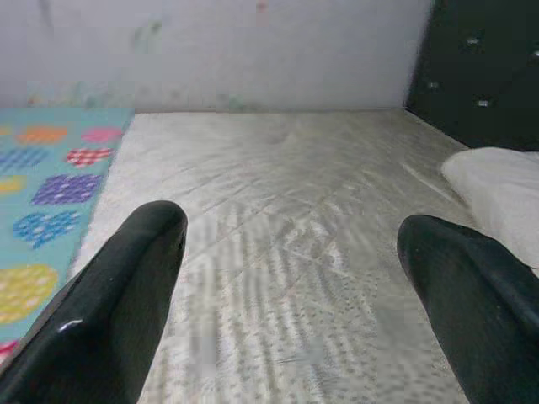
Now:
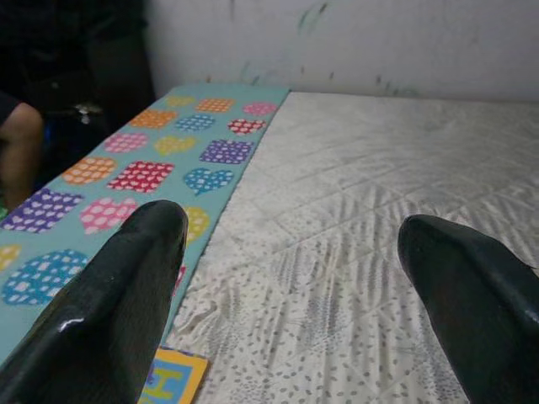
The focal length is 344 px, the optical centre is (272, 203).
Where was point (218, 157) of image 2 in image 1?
[57, 197]
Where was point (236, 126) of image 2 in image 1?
[75, 158]
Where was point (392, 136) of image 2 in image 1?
[242, 152]
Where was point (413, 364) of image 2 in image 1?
[296, 370]
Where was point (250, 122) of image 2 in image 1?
[93, 151]
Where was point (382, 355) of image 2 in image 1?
[269, 371]
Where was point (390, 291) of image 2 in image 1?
[265, 306]
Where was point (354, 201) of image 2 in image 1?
[217, 223]
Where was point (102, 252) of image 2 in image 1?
on the gripper
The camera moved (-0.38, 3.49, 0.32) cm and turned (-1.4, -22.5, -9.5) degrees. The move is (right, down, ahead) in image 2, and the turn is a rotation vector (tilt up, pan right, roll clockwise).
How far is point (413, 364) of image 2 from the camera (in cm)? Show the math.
In image 1: (296, 370)
Lens distortion: small
Corrected for the turn = (296, 370) rotated by (1.4, 22.5, 9.5) degrees = (410, 389)
Shift in y = 389 - 364 = 25 px
Pixels from centre = 389 - 203 = 186 px
Depth = (focal length * move down - pixels from centre * move ahead) / shift = (344 * 3.49 - 186 * 0.32) / 25 = (1200.56 - 59.52) / 25 = 1141.04 / 25 = 45.6 cm
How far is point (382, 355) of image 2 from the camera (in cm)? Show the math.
In image 1: (269, 371)
Lens distortion: small
Corrected for the turn = (269, 371) rotated by (1.4, 22.5, 9.5) degrees = (380, 379)
Shift in y = 379 - 355 = 24 px
Pixels from centre = 379 - 203 = 176 px
Depth = (focal length * move down - pixels from centre * move ahead) / shift = (344 * 3.49 - 176 * 0.32) / 24 = (1200.56 - 56.32) / 24 = 1144.24 / 24 = 47.7 cm
